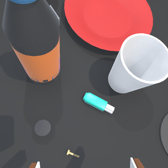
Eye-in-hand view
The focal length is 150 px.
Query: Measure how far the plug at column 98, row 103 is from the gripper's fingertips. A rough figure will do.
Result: Around 5 inches to the plug at column 98, row 103.
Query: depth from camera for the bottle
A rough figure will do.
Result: 6 inches.
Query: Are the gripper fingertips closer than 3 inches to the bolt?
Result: no
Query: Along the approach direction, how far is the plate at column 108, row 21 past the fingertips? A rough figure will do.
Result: That'd be 9 inches.
